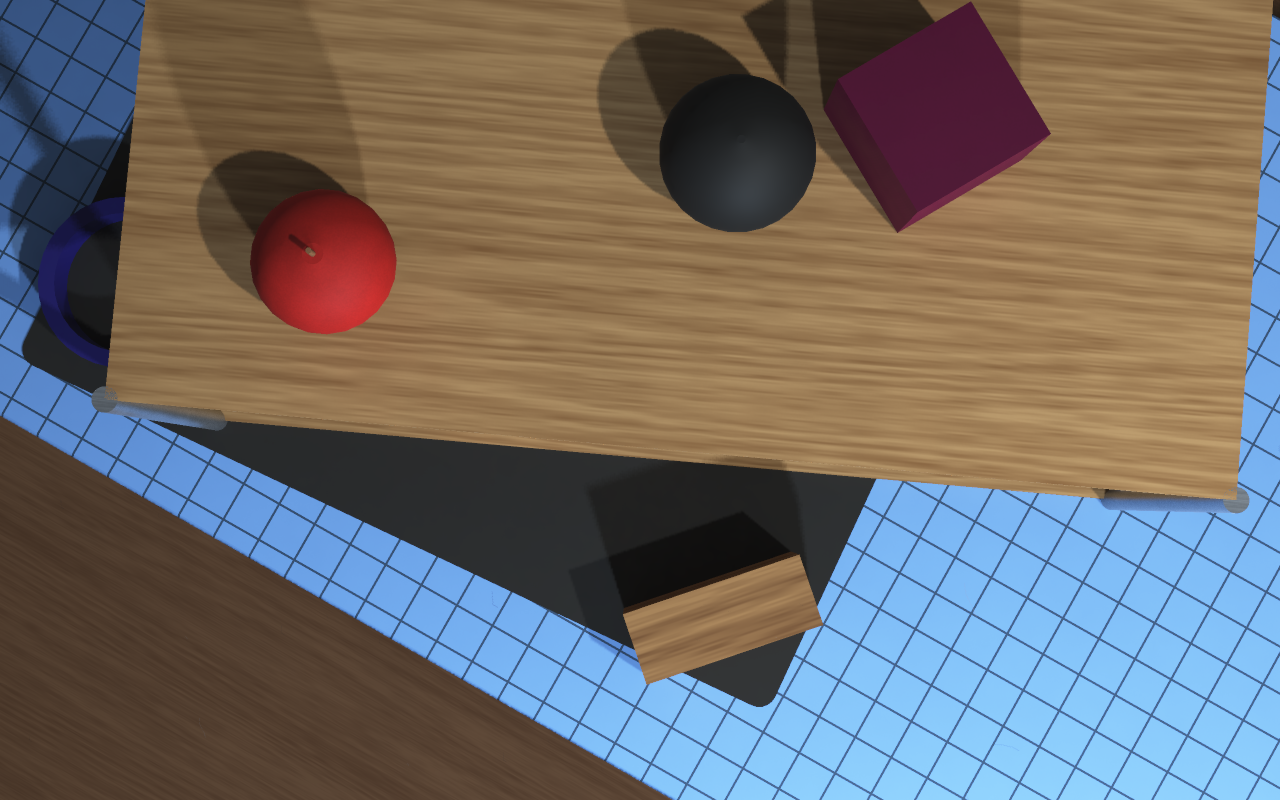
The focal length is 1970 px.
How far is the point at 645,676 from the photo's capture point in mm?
1027

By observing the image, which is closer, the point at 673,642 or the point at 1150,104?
the point at 1150,104

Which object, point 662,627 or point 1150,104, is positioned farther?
point 662,627

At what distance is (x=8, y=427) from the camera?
181.2cm

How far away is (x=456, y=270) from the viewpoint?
2.839ft

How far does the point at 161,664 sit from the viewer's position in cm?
180.1

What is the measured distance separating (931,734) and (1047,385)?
0.292 m

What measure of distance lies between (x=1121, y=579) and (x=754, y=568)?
211mm

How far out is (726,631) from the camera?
102.8 centimetres

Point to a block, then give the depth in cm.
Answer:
(934, 117), 80.4 cm

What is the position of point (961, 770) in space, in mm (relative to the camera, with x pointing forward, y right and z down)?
(1083, 177, 204)

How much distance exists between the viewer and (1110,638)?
1.086 metres

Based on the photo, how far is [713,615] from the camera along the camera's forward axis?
3.375 feet

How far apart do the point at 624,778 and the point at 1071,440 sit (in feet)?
3.317

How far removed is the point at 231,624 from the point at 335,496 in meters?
0.758

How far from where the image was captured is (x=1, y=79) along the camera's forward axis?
110.2cm

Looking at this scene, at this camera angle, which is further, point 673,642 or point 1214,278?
point 673,642

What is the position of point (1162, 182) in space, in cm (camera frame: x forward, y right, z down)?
(86.7, 23.1, -9.6)
